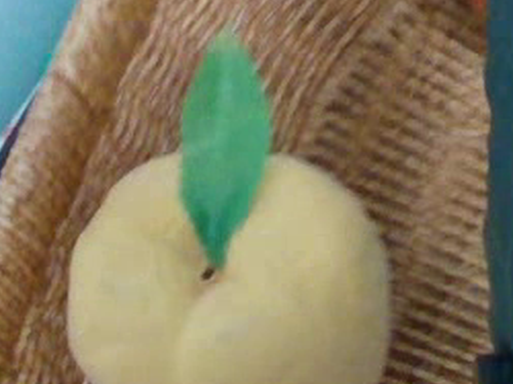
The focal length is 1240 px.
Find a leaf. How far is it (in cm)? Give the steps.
Position in the image: (226, 144)
Endpoints: (225, 33), (225, 263)
Span in pixels = 263 - 33 = 230 px
True span ≈ 5.4 cm
Distance = focal length * true span / span in pixels = 1240 * 5.4 / 230 = 29.1 cm
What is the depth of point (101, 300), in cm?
29.1
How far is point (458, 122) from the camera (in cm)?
36.7
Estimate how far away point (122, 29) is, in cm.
31.4
